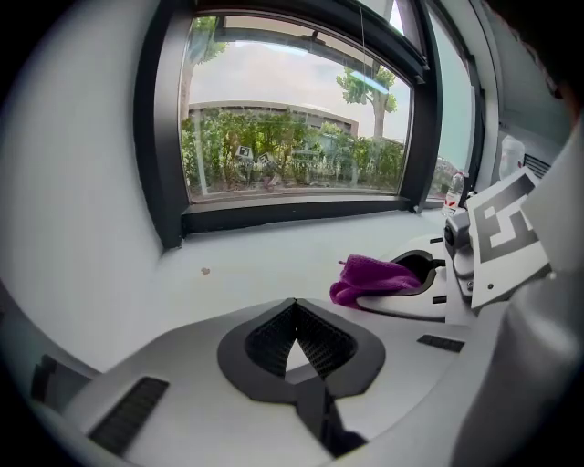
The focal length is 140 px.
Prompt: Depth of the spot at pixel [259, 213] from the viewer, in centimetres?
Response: 32.5 centimetres, roughly.

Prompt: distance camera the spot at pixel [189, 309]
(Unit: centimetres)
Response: Approximately 14.4 centimetres.

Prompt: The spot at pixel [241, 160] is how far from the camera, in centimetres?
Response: Around 34.7 centimetres.

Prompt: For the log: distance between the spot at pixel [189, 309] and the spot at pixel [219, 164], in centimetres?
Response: It comes to 35.2 centimetres.

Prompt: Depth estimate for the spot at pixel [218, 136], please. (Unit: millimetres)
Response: About 298 millimetres.

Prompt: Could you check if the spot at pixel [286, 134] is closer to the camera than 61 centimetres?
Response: yes

